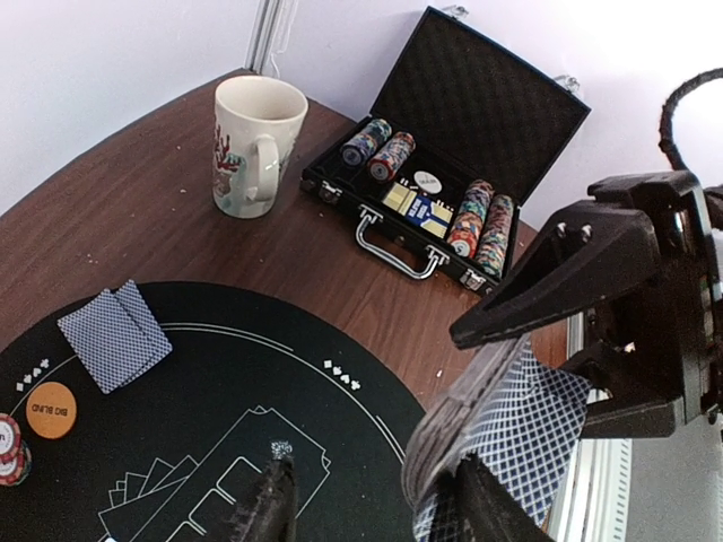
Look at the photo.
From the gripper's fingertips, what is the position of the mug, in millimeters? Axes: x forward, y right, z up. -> (260, -127, 249)
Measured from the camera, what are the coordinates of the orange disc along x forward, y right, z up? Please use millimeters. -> (220, -260, -105)
